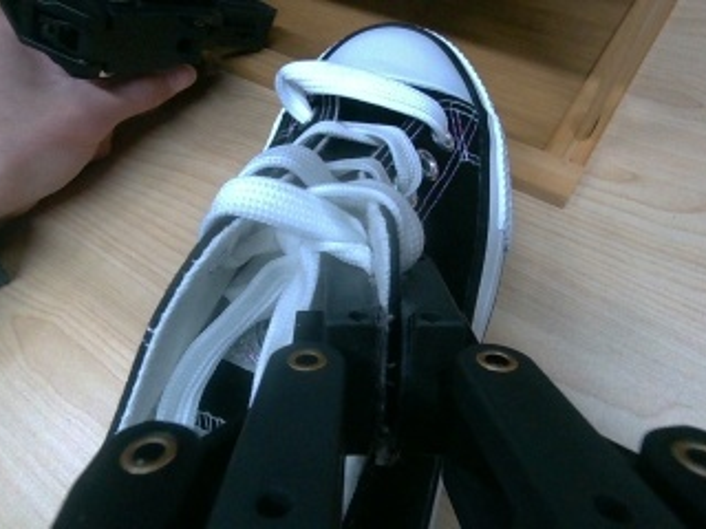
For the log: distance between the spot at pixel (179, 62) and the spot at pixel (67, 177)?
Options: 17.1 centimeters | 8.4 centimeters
8.4 centimeters
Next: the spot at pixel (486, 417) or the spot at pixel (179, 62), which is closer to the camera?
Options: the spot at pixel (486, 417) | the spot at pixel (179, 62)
the spot at pixel (486, 417)
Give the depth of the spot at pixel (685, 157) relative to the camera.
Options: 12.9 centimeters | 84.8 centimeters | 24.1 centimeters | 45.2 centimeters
24.1 centimeters
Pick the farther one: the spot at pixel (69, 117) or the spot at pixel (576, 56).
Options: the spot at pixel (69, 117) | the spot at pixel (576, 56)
the spot at pixel (576, 56)
